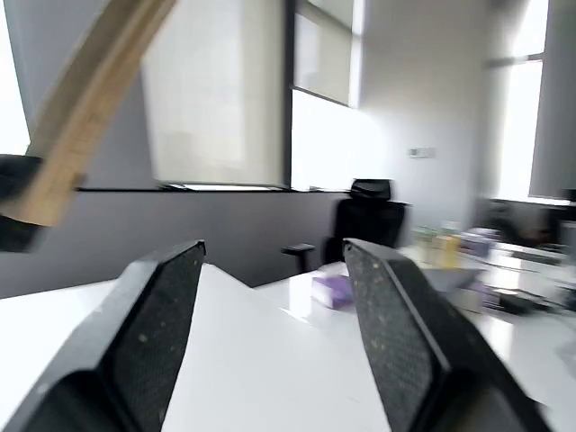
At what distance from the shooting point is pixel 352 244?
0.10m

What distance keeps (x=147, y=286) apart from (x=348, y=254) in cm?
6.6

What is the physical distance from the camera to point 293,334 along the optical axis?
1.974 feet

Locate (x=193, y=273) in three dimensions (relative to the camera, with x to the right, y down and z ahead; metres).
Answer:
(-0.029, 0.014, 0.091)

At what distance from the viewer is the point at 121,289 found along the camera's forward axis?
6.8cm

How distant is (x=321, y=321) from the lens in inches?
26.11

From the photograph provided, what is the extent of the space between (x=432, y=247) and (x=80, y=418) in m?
1.26

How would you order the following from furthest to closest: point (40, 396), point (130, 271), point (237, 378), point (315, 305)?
point (315, 305) > point (237, 378) > point (130, 271) > point (40, 396)

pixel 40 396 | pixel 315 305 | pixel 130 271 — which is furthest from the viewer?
pixel 315 305

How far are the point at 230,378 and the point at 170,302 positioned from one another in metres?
0.45

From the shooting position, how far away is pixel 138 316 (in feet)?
0.20

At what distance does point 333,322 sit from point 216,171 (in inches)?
52.61

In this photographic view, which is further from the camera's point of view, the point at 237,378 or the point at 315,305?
the point at 315,305

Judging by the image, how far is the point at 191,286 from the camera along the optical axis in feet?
0.30

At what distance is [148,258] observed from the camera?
3.07 inches

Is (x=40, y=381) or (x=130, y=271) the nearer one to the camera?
(x=40, y=381)

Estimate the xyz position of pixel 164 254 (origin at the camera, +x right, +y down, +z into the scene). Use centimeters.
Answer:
(-3.5, 0.7, 8.2)

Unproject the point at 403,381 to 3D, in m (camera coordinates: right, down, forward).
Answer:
(0.028, 0.034, 0.063)

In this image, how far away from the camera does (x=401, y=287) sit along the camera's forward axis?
6.6 centimetres

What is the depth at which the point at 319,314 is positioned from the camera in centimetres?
69.8

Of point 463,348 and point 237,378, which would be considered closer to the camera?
point 463,348
